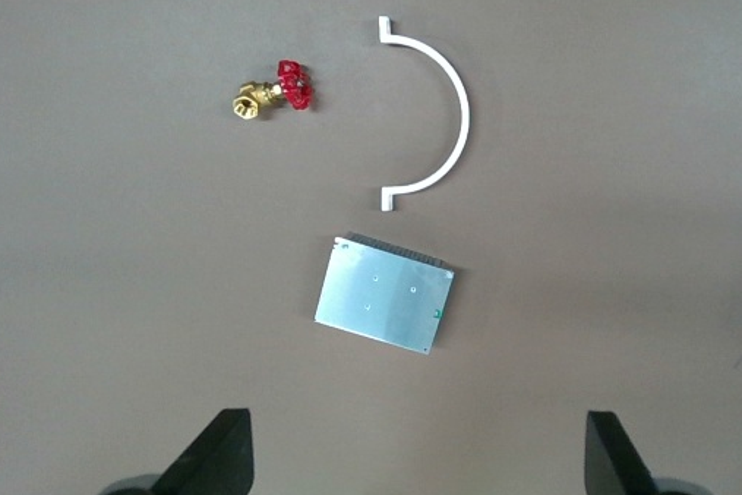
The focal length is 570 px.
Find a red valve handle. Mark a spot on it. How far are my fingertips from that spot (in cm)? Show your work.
Where the fingertips would meet: pixel (418, 441), depth: about 16.4 cm
Red valve handle: pixel (294, 81), depth: about 56.6 cm
Forward = object depth - fingertip depth = 56.6 - 16.4 = 40.2 cm
Right of the fingertips: about -14.9 cm
Down from the fingertips: about -20.8 cm
Distance = sqrt(forward^2 + right^2 + down^2) = sqrt(40.2^2 + (-14.9)^2 + (-20.8)^2) = 47.7 cm
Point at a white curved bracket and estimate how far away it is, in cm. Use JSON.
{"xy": [388, 38], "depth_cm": 57.4}
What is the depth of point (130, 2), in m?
0.592
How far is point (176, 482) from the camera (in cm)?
11.6
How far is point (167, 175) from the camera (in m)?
0.626
